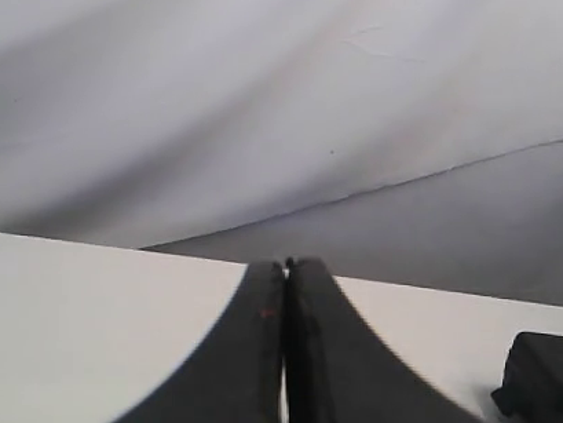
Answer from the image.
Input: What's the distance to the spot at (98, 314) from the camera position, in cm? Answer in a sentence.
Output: Along the camera's viewing axis, the spot at (98, 314) is 58.5 cm out.
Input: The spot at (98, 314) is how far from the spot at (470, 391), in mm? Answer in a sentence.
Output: The spot at (98, 314) lies at a distance from the spot at (470, 391) of about 315 mm.
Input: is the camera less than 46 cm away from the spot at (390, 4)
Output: nope
